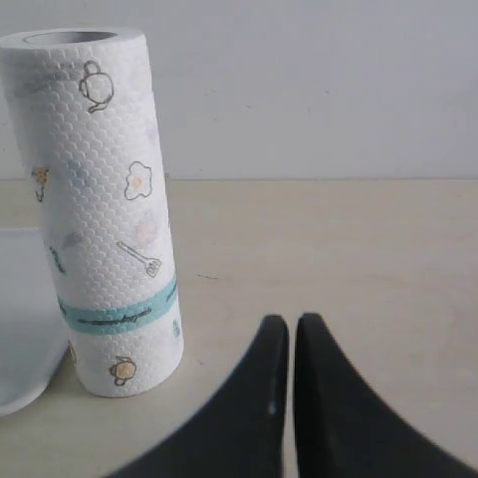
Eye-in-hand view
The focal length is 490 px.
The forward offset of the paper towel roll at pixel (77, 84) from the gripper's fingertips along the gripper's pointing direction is 17.2 cm.
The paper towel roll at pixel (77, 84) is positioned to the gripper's left.
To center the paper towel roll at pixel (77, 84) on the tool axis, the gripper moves 11.4 cm to the left and 4.7 cm up.
